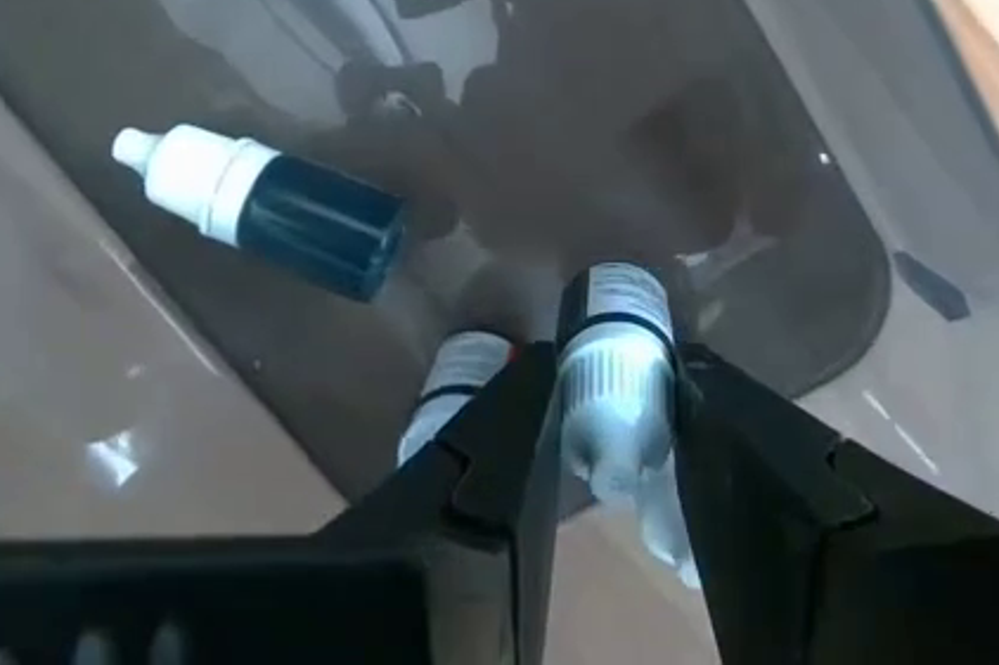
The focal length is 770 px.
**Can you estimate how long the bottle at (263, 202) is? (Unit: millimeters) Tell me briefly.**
The longest side of the bottle at (263, 202) is approximately 50 mm.

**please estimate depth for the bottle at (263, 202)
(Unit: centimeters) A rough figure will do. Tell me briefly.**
The bottle at (263, 202) has a depth from the camera of 12 cm.

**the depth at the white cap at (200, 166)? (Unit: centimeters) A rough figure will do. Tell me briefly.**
From the lens, the white cap at (200, 166) is about 12 cm away.

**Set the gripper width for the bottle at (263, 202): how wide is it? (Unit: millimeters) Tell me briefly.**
The bottle at (263, 202) is roughly 17 mm across.

